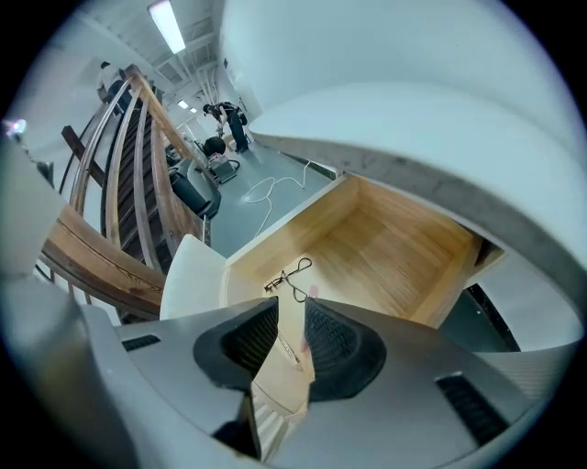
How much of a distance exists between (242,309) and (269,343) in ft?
0.123

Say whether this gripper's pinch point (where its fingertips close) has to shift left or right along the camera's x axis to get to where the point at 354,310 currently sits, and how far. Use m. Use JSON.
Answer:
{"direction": "right", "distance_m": 0.047}

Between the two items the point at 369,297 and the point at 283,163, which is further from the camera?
the point at 283,163

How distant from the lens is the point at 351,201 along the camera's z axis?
26.6 cm

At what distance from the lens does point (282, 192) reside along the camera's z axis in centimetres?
141.5

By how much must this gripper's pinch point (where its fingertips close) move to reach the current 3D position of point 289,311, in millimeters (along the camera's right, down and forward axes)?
(-1, 90, 120)

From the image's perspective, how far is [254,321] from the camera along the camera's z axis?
7.5 cm

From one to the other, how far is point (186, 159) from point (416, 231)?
2118 mm

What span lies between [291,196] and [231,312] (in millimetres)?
1316

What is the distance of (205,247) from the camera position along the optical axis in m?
0.175

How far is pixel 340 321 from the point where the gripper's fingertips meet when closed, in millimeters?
51

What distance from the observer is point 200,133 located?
2.987m

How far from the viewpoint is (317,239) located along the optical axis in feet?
0.920

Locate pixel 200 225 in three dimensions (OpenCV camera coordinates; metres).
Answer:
(-0.984, -0.070, 1.297)

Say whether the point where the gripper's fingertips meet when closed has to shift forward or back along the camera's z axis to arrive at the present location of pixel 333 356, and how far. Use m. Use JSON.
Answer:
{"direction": "back", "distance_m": 0.038}

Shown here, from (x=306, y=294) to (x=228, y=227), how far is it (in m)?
1.337

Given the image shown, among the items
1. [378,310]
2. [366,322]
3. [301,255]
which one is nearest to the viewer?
[366,322]

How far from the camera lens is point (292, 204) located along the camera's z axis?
1249mm

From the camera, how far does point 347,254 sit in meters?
0.260

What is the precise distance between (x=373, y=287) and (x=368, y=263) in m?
0.046

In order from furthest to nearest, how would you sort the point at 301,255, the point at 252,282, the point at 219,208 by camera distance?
the point at 219,208 → the point at 301,255 → the point at 252,282

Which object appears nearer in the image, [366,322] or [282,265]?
[366,322]

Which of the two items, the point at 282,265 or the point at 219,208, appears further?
the point at 219,208

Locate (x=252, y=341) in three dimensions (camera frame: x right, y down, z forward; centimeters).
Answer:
(-2.5, 6.8, 7.1)

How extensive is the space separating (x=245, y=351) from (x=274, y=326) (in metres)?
0.036

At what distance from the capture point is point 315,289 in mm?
239

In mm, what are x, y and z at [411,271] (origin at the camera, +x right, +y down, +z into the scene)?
(208, 70, 196)
